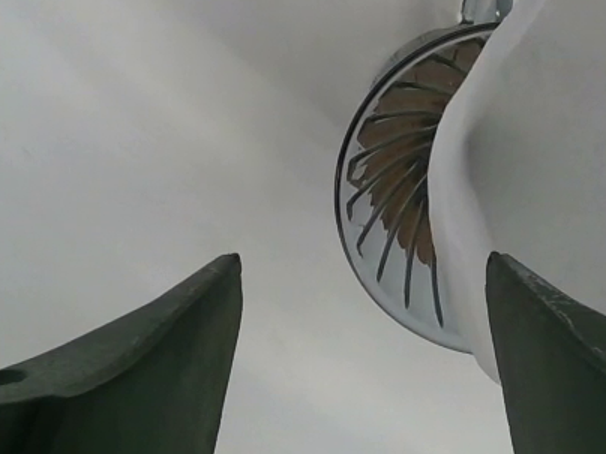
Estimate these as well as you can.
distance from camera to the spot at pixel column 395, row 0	0.317m.
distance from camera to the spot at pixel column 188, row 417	0.109m.
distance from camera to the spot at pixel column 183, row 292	0.118m.
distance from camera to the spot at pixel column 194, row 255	0.380m.
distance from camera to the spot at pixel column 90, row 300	0.401m.
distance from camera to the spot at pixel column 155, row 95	0.355m.
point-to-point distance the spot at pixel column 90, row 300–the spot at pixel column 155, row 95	0.143m.
